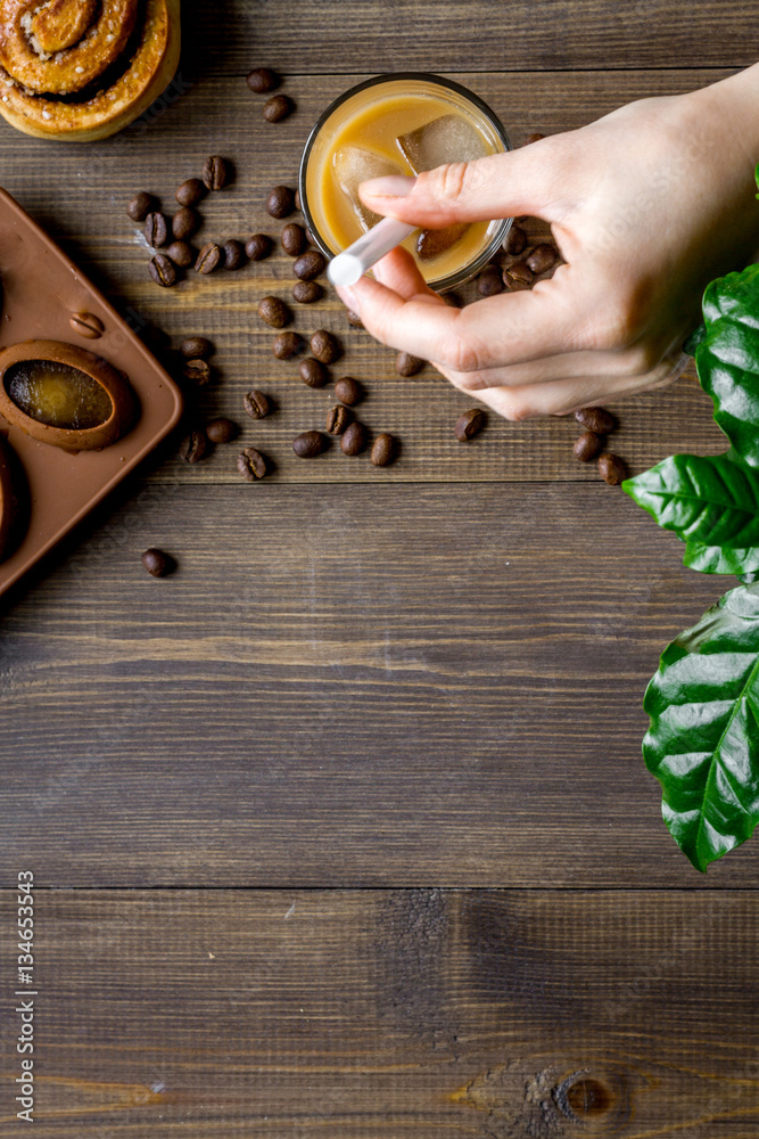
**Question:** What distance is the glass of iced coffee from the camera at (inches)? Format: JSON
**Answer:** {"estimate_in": 18.9}

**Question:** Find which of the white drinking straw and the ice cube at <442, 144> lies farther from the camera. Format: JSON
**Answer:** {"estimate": "ice cube"}

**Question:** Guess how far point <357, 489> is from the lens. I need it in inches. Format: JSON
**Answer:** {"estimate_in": 20.7}

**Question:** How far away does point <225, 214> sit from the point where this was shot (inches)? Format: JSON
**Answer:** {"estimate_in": 20.6}

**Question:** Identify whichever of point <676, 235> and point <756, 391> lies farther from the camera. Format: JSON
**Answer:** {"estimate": "point <676, 235>"}

